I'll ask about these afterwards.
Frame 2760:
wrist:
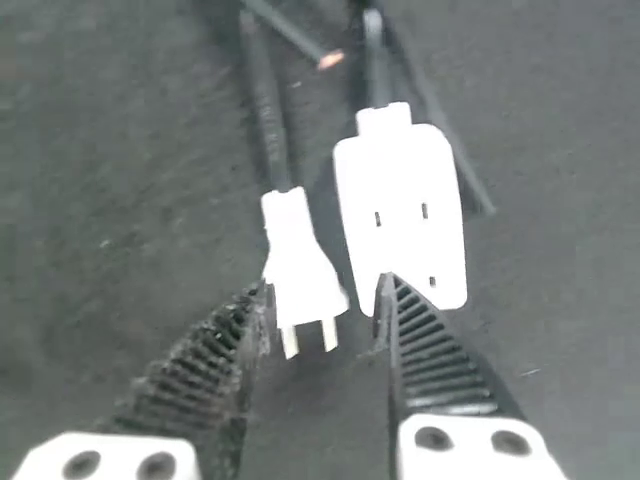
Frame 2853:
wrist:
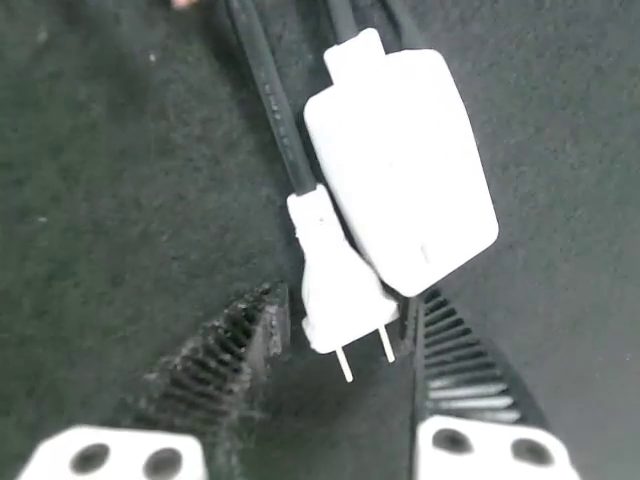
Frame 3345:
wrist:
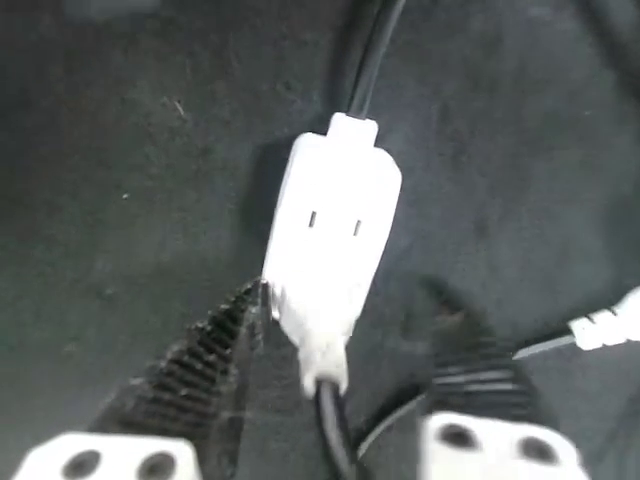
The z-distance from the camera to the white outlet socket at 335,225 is 12 cm.
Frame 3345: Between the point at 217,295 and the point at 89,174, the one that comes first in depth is the point at 89,174.
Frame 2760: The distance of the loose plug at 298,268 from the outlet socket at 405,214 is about 4 cm.
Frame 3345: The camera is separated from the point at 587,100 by 13 cm.
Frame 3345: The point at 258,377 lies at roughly 16 cm from the camera.
